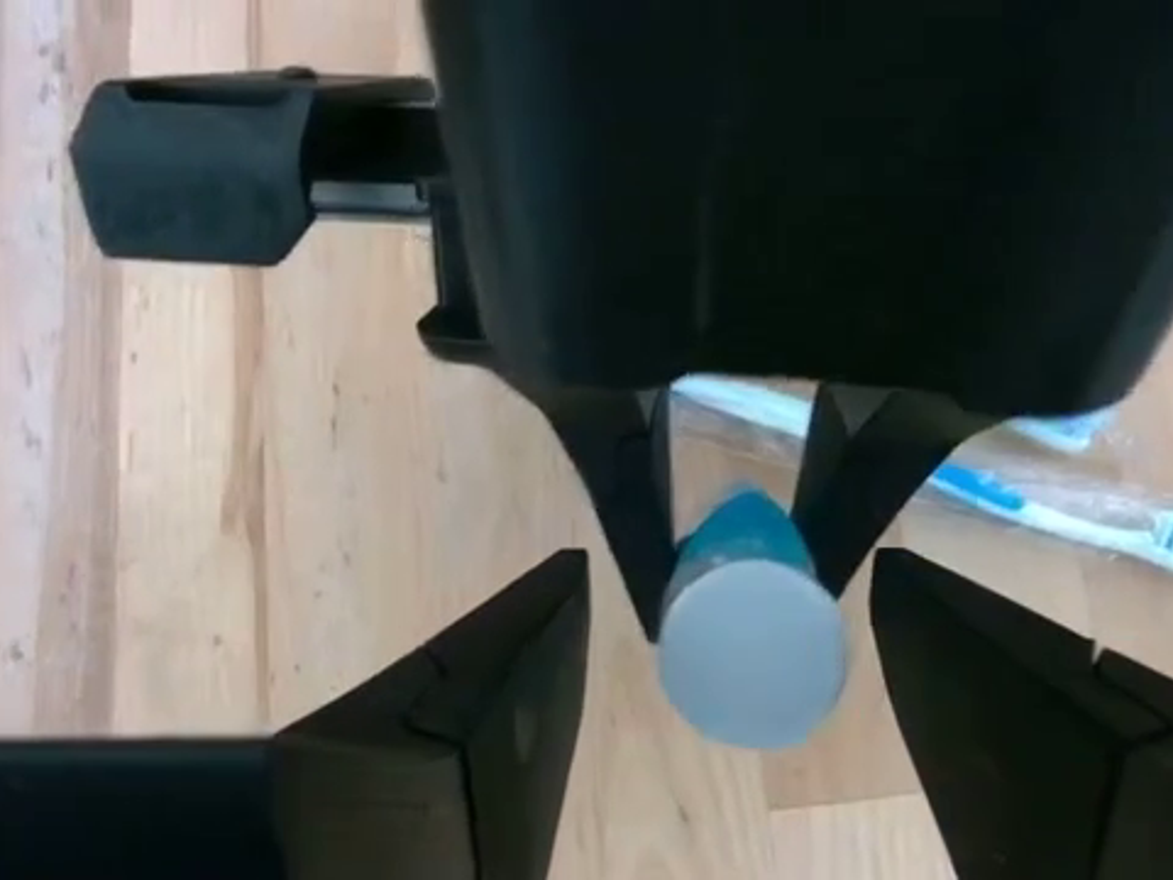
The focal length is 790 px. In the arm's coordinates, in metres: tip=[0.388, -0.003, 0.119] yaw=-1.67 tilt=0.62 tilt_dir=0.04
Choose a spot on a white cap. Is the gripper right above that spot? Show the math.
White cap: pixel (751, 646)
Where the gripper would land: (730, 576)
Offset right in the image ≈ 0.002 m
Offset up in the image ≈ -0.009 m
Image right, in the arm's axes = (cos(yaw), sin(yaw)) = (cos(-1.67), sin(-1.67)) = (-0.099, -0.995)
Image up, in the arm's axes = (-sin(yaw), cos(yaw)) = (0.995, -0.099)
Move = offset right · image right + offset up · image up = 0.002 · (-0.099, -0.995) + (-0.009) · (0.995, -0.099) = (-0.009, -0.001) m
Target = tip + move = (0.388, -0.003) + (-0.009, -0.001) = (0.379, -0.004) m
Distance to move = √((-0.009)² + (-0.001)²) = 0.009 m
Lined up (within 0.02 m)? 0.009 < 0.02, so yes
